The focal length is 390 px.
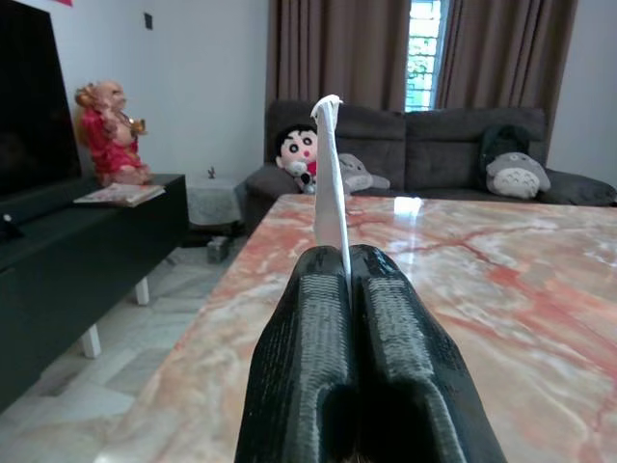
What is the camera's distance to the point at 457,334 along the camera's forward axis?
1.254 ft

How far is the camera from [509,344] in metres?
0.367

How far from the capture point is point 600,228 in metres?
0.723

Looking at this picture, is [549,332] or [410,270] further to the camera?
[410,270]

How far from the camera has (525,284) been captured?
48.8 cm

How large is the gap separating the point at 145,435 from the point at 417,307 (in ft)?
0.879

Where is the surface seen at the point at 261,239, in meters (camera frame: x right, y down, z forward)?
(-0.081, 0.019, 0.628)

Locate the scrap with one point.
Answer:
(330, 174)

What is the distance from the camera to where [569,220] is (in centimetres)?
77.0

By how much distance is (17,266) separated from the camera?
2.964 ft

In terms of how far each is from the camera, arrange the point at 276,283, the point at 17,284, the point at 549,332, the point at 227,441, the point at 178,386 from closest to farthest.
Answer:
the point at 227,441, the point at 178,386, the point at 549,332, the point at 276,283, the point at 17,284

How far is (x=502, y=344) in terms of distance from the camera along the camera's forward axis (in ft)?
1.204

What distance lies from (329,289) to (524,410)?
29.8 cm

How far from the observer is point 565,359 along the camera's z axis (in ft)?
1.141

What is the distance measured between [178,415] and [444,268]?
379mm

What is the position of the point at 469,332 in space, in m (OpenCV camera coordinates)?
(0.157, 0.104, 0.385)

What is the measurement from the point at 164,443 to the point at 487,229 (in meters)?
0.620

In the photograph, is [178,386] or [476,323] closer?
[178,386]
